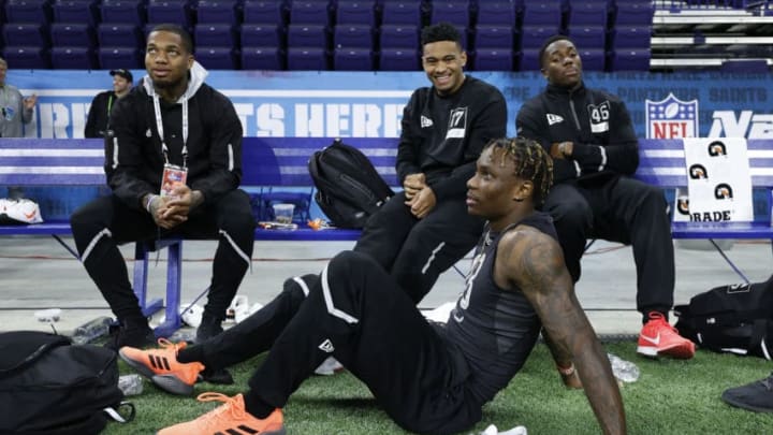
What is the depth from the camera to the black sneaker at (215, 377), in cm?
274.6
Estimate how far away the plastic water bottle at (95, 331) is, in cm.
358.4
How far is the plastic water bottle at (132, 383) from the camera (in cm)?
260.7
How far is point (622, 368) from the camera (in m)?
2.902
